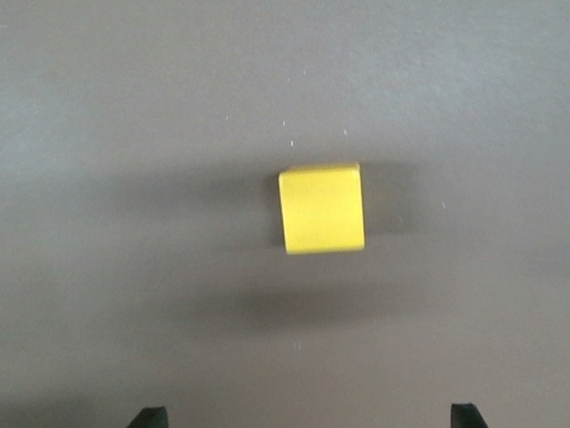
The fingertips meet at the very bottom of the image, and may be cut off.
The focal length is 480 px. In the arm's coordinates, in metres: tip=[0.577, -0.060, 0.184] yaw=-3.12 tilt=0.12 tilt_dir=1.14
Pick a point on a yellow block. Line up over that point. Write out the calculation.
Yellow block: at (320, 196)
Going straight down, the gripper lands at: (337, 265)
Gap right in the picture ≈ -0.008 m
Gap up in the picture ≈ 0.055 m
Picture right, in the arm's axes = (cos(yaw), sin(yaw)) = (cos(-3.12), sin(-3.12)) = (-1.000, -0.022)
Picture up, in the arm's axes = (-sin(yaw), cos(yaw)) = (0.022, -1.000)
Move = gap right × picture right + gap up × picture up = -0.008 × (-1.000, -0.022) + 0.055 × (0.022, -1.000) = (0.009, -0.055) m
Target = tip + move = (0.577, -0.060) + (0.009, -0.055) = (0.586, -0.115) m
Length of the move = √(0.009² + (-0.055)²) = 0.056 m
Lined up before the move (within 0.02 m)? 0.056 ≥ 0.02, so no
